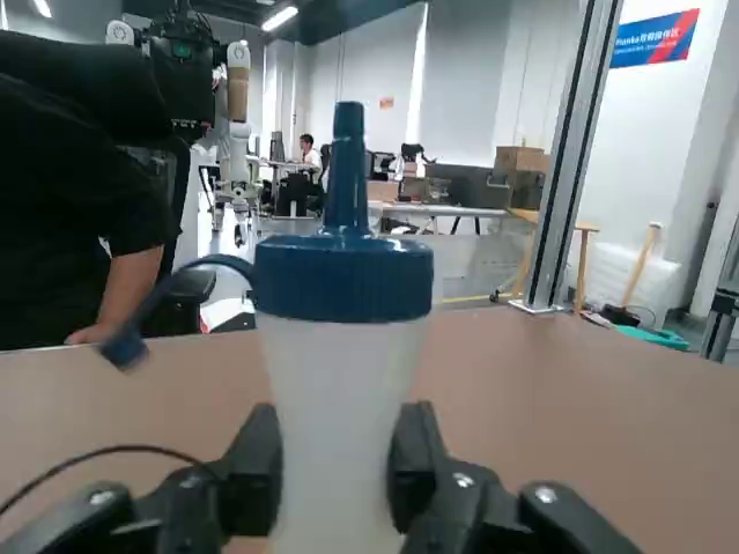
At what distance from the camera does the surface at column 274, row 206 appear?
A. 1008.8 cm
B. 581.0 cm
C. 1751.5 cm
B
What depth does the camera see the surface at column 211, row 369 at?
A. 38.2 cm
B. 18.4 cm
A
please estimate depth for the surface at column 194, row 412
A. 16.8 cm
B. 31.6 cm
B
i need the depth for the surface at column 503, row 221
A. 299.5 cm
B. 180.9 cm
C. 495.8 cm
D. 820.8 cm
A
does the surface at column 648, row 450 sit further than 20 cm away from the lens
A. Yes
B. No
A
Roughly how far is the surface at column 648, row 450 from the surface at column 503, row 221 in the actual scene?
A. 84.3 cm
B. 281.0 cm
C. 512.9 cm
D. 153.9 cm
B
